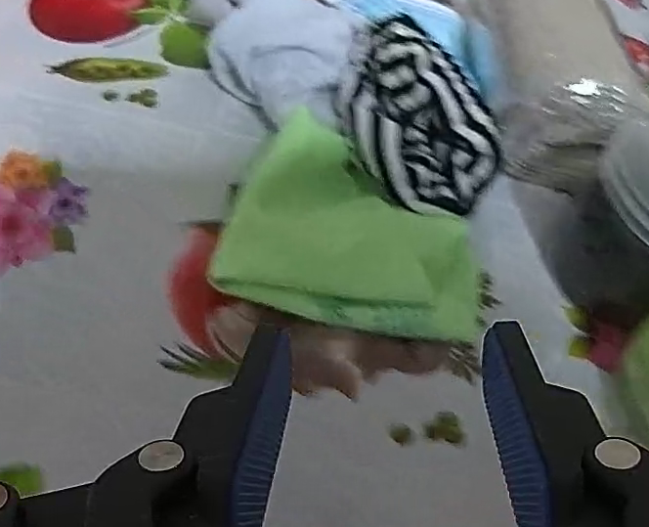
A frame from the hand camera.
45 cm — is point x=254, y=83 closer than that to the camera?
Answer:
Yes
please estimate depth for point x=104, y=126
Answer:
23.3 cm
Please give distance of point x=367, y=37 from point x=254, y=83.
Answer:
4.9 cm
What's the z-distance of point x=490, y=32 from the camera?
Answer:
27.3 cm
